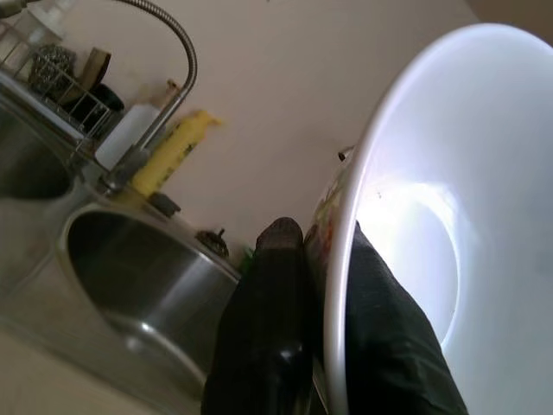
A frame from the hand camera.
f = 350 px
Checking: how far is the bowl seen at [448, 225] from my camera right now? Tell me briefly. The camera is 14.5 cm from the bowl seen at [448, 225].
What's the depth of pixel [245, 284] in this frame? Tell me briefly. Roughly 6.7 cm.
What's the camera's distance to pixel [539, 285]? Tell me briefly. Pixel [539, 285] sits about 14.1 cm away.
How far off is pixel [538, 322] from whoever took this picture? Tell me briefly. It's 13.9 cm away.
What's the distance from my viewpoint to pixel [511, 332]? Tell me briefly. It's 14.1 cm away.
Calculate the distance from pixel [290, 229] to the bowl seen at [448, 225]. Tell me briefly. approx 9.1 cm
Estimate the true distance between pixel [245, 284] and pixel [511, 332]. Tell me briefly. Best guess: 13.1 cm.
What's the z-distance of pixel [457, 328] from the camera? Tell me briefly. Close to 14.7 cm.
